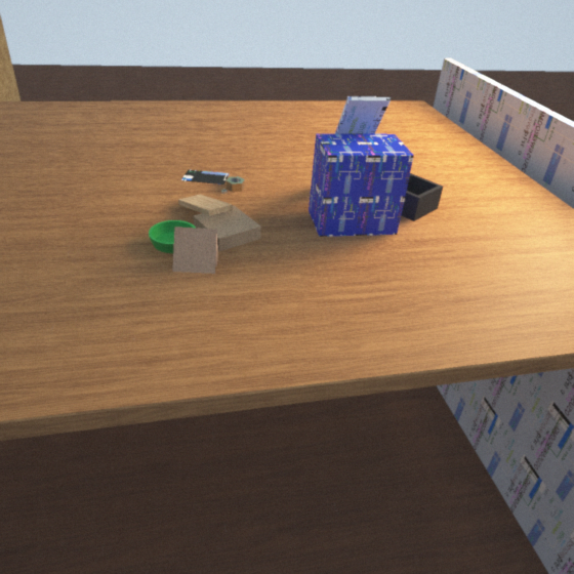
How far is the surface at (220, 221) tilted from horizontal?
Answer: 0 deg
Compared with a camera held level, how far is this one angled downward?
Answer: 36 deg
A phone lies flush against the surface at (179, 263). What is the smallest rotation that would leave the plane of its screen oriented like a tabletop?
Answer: 55 deg
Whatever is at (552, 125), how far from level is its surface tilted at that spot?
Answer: 90 deg
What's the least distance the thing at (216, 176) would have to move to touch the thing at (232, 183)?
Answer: 10 mm
